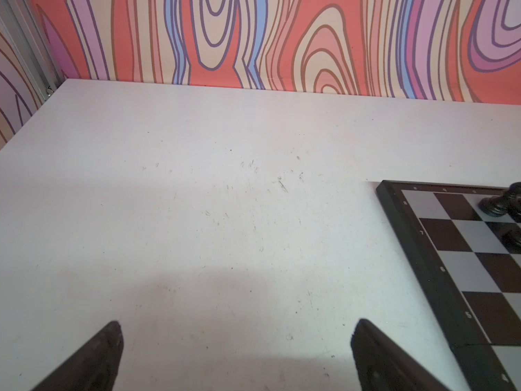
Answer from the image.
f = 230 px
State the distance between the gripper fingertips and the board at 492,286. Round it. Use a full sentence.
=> The separation between the fingertips and the board at 492,286 measures 8 inches.
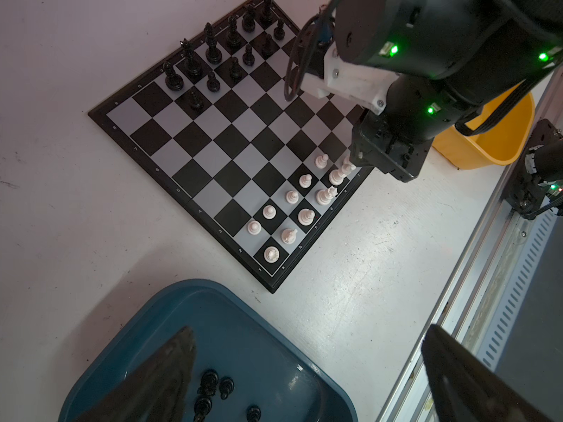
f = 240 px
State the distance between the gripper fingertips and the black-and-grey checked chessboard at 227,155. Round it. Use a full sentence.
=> The separation between the fingertips and the black-and-grey checked chessboard at 227,155 measures 10 inches.
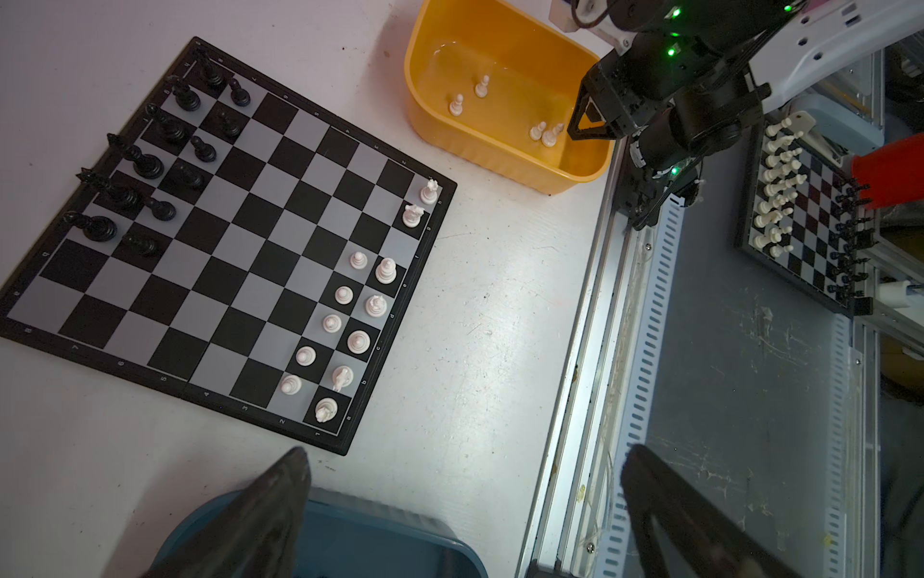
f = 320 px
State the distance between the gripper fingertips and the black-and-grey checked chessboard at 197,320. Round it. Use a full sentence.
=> The separation between the fingertips and the black-and-grey checked chessboard at 197,320 measures 11 inches.
